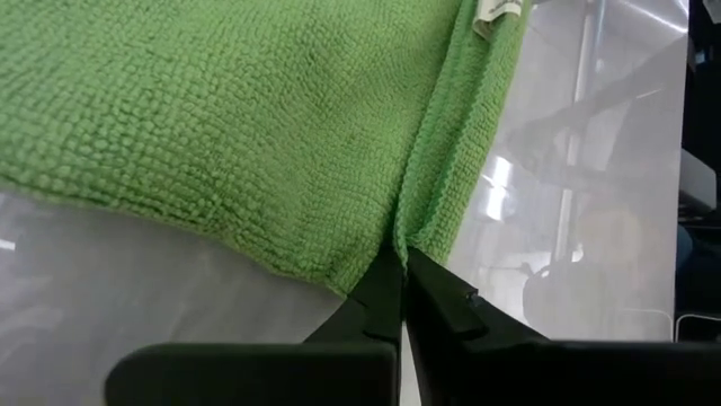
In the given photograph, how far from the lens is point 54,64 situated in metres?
0.071

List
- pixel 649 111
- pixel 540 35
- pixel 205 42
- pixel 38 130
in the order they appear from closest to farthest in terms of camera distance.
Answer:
pixel 38 130 < pixel 205 42 < pixel 540 35 < pixel 649 111

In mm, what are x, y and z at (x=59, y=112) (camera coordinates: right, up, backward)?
(-58, 18, -69)

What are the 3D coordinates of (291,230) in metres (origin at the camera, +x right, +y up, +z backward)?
(-0.019, -0.006, -0.094)

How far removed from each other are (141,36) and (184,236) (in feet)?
0.151

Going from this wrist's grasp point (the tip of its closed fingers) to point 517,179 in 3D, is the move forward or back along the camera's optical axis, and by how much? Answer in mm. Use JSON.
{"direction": "forward", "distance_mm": 30}

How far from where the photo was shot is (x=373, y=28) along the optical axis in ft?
0.382

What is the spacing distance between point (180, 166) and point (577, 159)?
0.161 m

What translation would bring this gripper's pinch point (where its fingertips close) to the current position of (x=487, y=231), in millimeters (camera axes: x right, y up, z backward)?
(34, 10, -19)

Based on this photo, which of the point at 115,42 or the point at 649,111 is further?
the point at 649,111

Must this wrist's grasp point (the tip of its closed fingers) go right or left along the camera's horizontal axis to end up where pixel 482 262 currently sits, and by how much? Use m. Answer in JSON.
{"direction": "right", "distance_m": 0.031}

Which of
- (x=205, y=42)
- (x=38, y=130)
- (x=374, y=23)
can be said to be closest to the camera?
(x=38, y=130)

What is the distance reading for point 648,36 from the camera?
0.718ft

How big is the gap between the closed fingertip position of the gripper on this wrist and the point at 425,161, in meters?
0.035

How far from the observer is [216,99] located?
0.276 feet

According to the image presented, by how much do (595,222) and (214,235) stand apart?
6.54 inches

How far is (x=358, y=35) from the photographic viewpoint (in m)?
0.113

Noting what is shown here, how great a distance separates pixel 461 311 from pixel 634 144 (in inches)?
7.63

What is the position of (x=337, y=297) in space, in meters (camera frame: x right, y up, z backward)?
(-0.007, -0.025, -0.103)

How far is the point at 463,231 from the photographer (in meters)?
0.123

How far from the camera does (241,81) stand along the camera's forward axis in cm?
8.9

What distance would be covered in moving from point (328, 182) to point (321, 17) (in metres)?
0.047

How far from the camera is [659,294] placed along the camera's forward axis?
20.3 centimetres

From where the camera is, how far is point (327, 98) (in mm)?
106

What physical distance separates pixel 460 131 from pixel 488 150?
0.48 inches

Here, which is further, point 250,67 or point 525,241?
point 525,241

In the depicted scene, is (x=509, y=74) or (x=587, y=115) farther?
(x=587, y=115)
